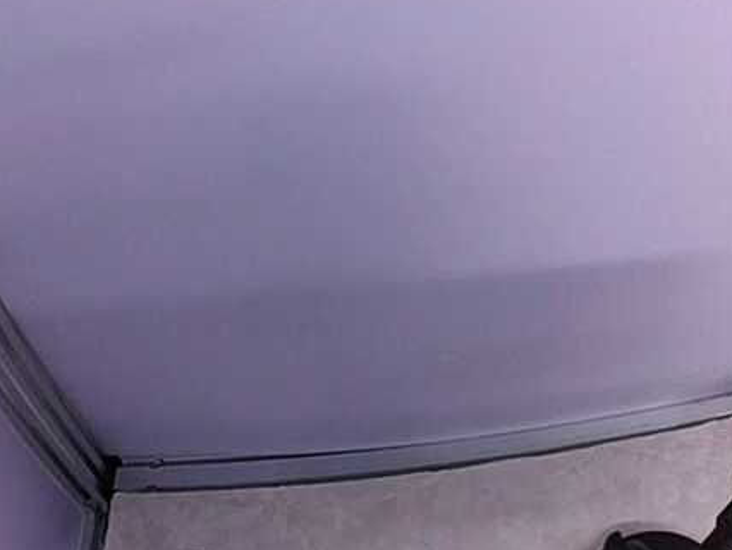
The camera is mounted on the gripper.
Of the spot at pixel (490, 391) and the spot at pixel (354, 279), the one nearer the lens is the spot at pixel (354, 279).
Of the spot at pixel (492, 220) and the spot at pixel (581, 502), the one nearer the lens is the spot at pixel (492, 220).
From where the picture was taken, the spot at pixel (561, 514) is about 0.391 metres away.
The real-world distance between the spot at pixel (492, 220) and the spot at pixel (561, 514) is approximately 0.221 metres.
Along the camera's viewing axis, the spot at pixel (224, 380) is 0.403 metres out.
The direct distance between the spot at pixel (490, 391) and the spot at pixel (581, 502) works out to 0.107 metres.
